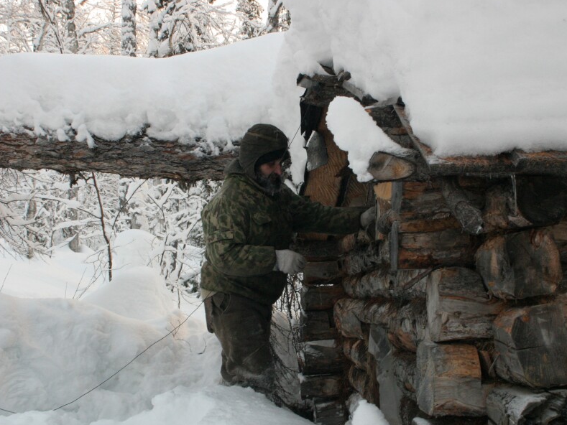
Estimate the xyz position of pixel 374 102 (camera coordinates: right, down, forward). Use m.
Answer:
(0.45, -0.55, 2.47)

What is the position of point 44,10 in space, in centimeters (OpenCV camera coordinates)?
(-467, -394, 960)

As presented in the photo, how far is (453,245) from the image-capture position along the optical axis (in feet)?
7.54

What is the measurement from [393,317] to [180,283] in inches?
330

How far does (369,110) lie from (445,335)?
3.35 ft

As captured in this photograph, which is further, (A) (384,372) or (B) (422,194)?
(A) (384,372)

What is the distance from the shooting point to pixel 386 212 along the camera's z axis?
9.16ft

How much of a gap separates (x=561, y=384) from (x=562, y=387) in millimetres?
45

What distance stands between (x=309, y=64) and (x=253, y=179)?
93cm

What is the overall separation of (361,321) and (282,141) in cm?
149

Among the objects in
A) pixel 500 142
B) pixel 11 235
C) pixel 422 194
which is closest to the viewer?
pixel 500 142

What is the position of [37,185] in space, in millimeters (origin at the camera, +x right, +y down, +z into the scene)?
(-5930, -648, 11821)

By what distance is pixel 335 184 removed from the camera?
13.4 feet

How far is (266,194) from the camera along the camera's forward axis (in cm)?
374

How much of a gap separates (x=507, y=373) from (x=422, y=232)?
0.70 meters

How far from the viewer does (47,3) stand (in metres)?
12.3

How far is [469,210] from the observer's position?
6.59ft

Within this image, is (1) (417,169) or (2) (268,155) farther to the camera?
(2) (268,155)

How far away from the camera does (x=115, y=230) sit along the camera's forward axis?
14081 millimetres

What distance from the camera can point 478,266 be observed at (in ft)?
7.27

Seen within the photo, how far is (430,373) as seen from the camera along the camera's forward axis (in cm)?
218

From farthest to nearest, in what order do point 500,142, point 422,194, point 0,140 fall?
point 0,140 → point 422,194 → point 500,142

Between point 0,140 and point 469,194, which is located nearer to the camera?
point 469,194
